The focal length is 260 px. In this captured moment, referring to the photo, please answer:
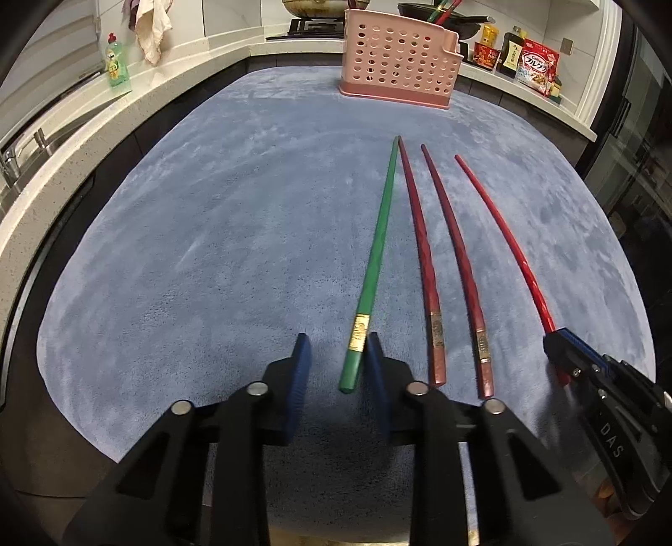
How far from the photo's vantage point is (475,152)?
0.257 meters

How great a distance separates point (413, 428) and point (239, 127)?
0.310m

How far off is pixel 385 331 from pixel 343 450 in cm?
6.5

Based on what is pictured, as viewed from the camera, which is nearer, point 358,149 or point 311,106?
point 358,149

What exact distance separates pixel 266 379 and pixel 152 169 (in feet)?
0.837

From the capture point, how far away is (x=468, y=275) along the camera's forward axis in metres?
0.150

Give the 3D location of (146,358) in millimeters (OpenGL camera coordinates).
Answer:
(-106, -48, -110)

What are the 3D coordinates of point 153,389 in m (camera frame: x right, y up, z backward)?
(-0.098, -0.062, -0.101)

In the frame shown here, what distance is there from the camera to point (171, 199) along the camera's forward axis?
0.580 ft

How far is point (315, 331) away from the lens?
129mm

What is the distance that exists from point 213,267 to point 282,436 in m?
0.113

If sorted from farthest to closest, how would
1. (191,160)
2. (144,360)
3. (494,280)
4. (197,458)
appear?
(191,160)
(494,280)
(144,360)
(197,458)

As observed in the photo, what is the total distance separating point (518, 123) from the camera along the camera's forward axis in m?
0.396

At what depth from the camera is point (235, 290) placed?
0.451 feet

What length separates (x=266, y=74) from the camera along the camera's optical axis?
1.331ft

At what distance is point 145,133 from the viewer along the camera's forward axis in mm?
275

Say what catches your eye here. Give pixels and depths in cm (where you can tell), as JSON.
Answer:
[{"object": "blue mat", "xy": [209, 209], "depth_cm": 17.1}, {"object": "green chopstick", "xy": [378, 248], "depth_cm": 16.1}, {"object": "green dish soap bottle", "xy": [115, 63]}]
